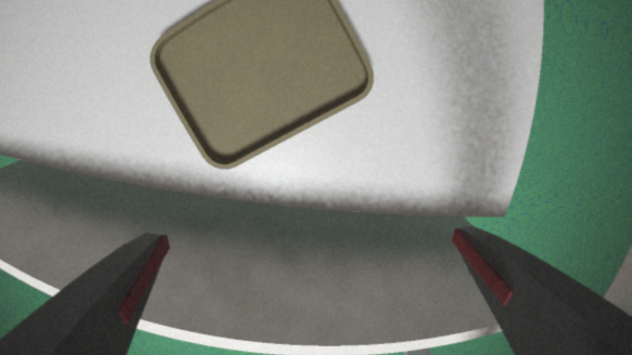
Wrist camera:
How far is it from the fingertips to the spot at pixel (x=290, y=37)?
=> Distance from the claw tips to the spot at pixel (x=290, y=37) is estimated at 0.310 metres.
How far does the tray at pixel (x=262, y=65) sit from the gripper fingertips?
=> Straight-line range from the fingertips to the tray: 0.304 metres.
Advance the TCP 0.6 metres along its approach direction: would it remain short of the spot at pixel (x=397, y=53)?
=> Nope.
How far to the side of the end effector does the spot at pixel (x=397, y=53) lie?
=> The horizontal offset in the image from the tool tip to the spot at pixel (x=397, y=53) is 0.141 metres right.
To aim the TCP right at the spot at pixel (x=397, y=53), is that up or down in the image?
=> Seen from the hand camera, aiming at the spot at pixel (x=397, y=53) calls for a shift up.
